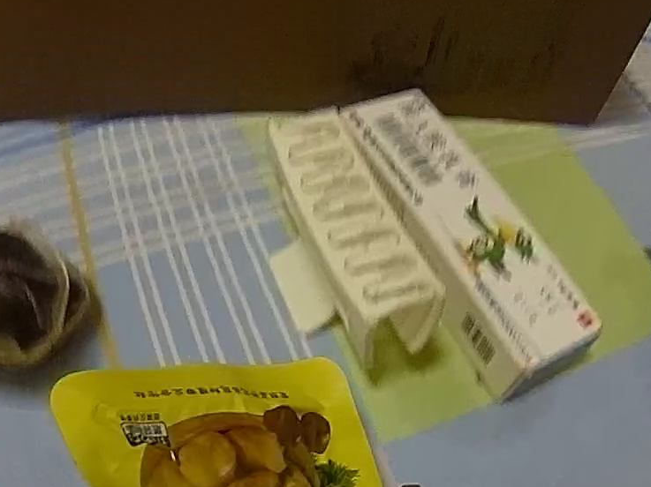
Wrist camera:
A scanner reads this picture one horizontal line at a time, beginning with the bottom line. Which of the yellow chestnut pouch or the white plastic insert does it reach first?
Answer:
the yellow chestnut pouch
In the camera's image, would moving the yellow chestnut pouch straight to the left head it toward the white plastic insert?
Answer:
no
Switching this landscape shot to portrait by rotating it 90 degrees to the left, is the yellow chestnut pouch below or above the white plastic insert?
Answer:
below
